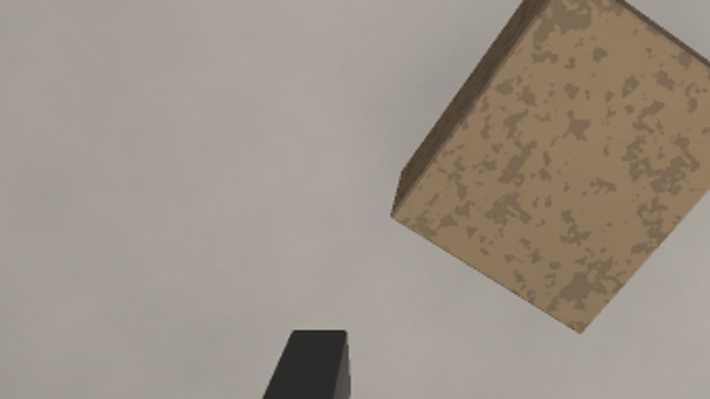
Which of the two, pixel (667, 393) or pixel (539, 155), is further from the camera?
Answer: pixel (667, 393)
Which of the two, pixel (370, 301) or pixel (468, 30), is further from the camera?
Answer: pixel (370, 301)
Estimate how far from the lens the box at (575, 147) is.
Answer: 0.190 m
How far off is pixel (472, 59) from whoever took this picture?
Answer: 0.218 m
